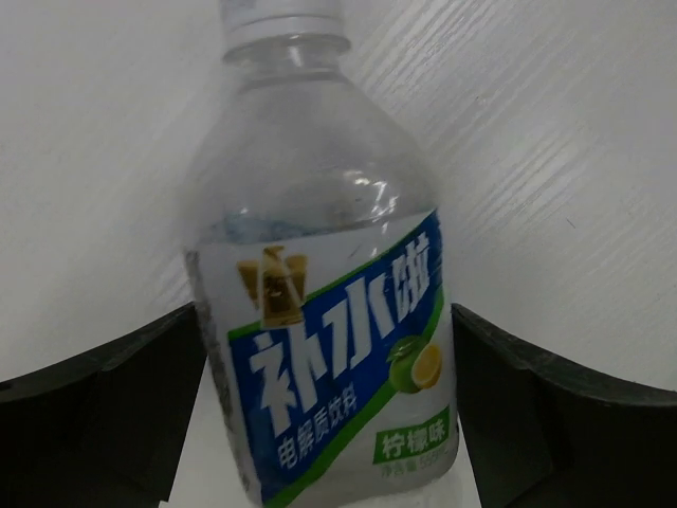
[request] What distance is the bottle from the camera at in metres?
[reply] 0.098 metres
[request] What distance is the white cap from the camera at in metres?
[reply] 0.129 metres
[request] How far to the left or right of where the gripper is pointing is the white cap in metres?
[reply] 0.023 metres to the left
